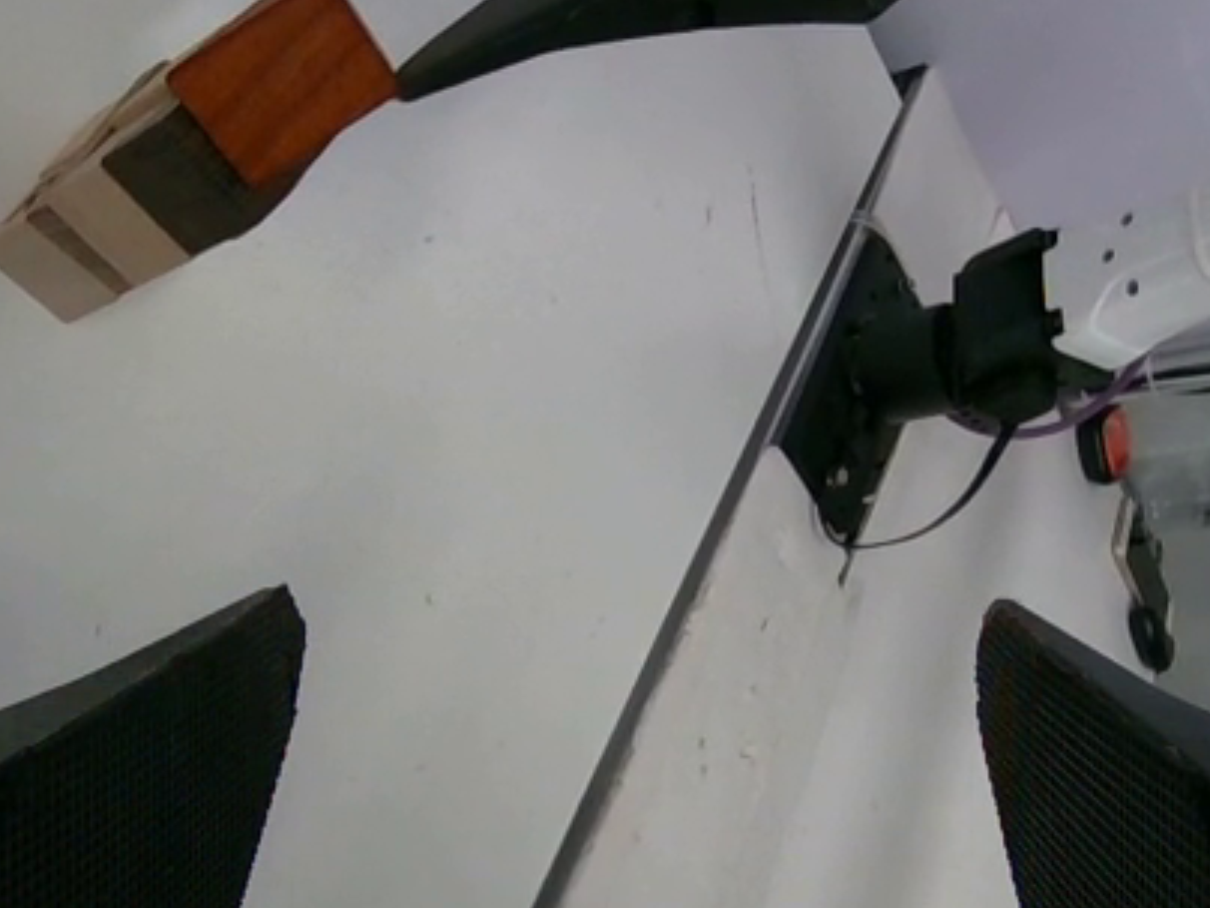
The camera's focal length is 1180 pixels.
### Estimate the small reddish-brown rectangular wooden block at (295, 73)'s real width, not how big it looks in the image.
4.1cm

